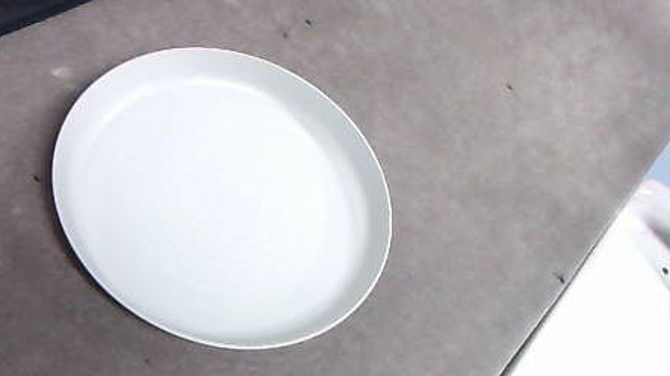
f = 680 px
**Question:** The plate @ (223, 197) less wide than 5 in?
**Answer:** No

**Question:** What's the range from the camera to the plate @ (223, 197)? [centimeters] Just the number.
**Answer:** 39.0

